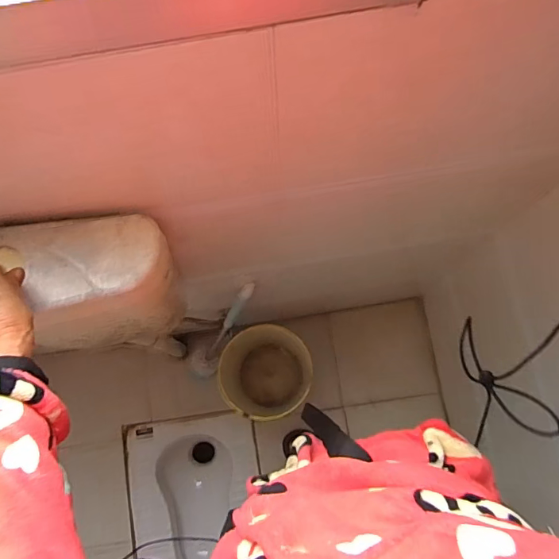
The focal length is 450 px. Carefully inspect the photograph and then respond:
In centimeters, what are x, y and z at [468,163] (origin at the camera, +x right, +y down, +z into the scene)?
(37.6, -22.7, 92.8)

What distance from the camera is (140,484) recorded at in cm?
145.6

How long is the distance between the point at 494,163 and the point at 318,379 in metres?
0.879

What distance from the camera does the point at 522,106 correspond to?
79.2 centimetres

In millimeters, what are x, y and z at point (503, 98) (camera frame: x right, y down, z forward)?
(387, -311, 820)

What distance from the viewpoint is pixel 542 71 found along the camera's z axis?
745 millimetres

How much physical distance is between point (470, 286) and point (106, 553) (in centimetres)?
135.6

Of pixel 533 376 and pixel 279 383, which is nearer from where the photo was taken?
pixel 533 376

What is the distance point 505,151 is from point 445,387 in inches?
34.80

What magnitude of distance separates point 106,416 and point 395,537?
139.9cm

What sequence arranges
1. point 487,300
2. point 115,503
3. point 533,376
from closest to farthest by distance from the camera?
point 533,376 → point 487,300 → point 115,503

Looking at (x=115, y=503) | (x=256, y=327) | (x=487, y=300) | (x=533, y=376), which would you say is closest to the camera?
(x=533, y=376)

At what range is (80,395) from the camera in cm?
144.8

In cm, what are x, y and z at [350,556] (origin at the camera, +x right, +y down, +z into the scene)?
(4.3, 16.8, 26.4)

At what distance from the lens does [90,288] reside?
0.550 m

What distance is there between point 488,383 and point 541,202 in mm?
356

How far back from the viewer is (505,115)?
82.6cm

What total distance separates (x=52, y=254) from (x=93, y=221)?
0.212 feet

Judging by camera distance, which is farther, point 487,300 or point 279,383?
point 279,383

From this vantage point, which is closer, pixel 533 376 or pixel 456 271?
pixel 533 376

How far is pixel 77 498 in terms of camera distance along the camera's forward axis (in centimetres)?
139.5

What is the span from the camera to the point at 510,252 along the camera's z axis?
923mm

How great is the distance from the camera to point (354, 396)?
58.62 inches
